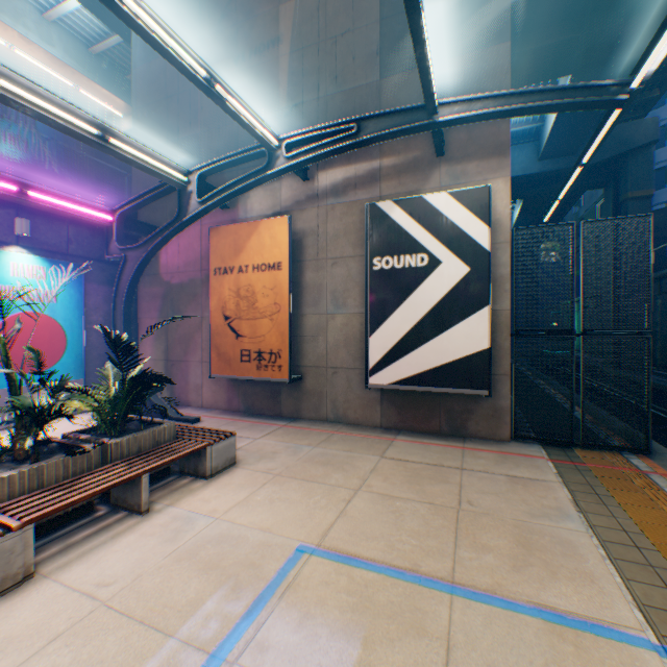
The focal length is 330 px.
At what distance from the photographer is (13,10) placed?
12.5 m

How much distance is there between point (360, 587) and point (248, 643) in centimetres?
112

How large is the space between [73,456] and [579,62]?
1880 centimetres

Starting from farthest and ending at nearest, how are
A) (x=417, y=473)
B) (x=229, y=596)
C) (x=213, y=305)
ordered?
(x=213, y=305) > (x=417, y=473) > (x=229, y=596)

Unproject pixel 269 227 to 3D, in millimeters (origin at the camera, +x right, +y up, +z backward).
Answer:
(-1722, 2842, -8961)

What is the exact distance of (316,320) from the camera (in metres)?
9.41

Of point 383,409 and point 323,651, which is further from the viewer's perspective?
point 383,409

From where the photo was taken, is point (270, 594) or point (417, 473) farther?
point (417, 473)

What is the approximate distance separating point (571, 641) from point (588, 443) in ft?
18.6

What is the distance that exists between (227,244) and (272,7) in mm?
7209

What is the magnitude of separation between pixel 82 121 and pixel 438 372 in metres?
8.94

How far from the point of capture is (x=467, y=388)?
7.10 m

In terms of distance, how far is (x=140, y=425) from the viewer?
600cm

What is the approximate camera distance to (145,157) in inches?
309

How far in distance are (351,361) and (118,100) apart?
1805 cm

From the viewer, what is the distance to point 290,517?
451 centimetres

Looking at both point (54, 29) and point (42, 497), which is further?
point (54, 29)

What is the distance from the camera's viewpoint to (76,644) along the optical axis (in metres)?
2.69

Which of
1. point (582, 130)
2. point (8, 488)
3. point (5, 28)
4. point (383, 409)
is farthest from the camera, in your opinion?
point (582, 130)

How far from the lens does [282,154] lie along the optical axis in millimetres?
8031

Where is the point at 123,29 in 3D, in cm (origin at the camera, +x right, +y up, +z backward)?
(-790, 1142, -1254)

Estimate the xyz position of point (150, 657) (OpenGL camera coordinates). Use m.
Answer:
(-1.42, -2.51, -2.58)

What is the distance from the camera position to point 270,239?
29.4ft
